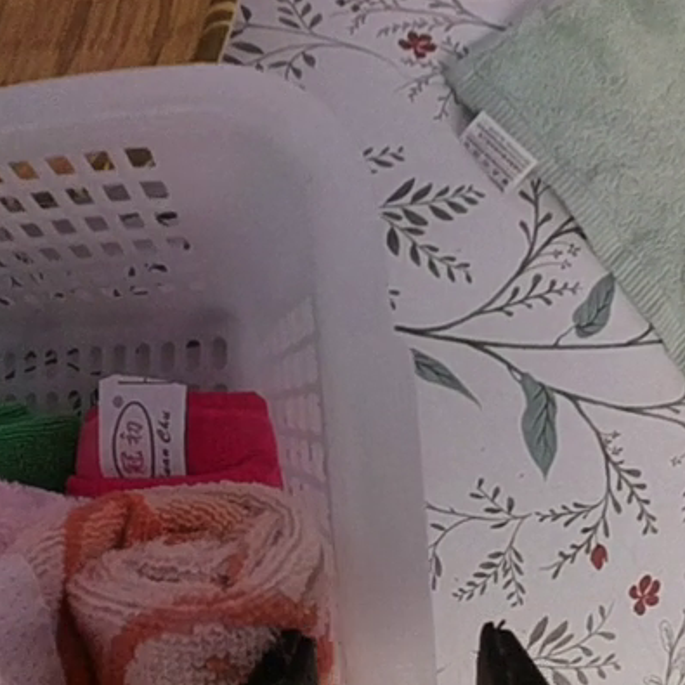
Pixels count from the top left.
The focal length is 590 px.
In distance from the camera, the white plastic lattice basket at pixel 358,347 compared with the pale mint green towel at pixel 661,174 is closer.
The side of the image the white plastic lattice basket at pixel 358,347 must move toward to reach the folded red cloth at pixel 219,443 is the left.
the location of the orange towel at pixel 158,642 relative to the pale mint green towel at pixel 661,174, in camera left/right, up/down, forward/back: 15.8cm to the left, 12.8cm down and 16.1cm back
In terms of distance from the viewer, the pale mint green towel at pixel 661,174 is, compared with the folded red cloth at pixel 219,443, farther.
